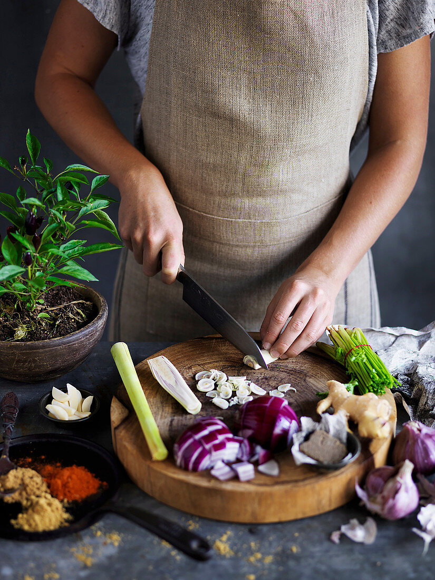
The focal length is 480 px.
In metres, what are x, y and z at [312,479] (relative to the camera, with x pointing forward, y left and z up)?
(0.75, -0.15, -0.30)

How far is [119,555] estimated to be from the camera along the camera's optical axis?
687mm

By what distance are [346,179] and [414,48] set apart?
367mm

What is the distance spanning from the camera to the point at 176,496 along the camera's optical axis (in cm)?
76

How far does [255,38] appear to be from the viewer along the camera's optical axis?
1.09 metres

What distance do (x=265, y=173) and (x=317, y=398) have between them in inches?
22.9

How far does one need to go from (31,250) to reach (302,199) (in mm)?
729

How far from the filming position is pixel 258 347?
1.08 meters

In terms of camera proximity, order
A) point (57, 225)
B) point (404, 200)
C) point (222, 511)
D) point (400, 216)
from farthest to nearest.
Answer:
1. point (400, 216)
2. point (404, 200)
3. point (57, 225)
4. point (222, 511)

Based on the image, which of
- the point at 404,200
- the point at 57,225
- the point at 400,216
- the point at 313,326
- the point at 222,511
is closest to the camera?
the point at 222,511

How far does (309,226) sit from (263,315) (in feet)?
0.95

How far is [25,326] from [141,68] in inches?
33.4

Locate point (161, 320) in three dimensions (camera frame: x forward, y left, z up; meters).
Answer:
(1.48, 0.17, -0.09)

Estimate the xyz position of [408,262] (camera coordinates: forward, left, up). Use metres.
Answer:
(2.22, -0.89, 0.13)

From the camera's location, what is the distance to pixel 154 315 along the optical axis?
149cm

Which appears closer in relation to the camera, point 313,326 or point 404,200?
point 313,326

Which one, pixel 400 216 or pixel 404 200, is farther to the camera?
pixel 400 216

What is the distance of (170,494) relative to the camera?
0.76 metres

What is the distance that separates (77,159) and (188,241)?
858 mm

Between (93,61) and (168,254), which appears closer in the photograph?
(168,254)

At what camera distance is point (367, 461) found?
30.7 inches

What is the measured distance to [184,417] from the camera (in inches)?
35.4

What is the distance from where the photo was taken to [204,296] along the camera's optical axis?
1087mm
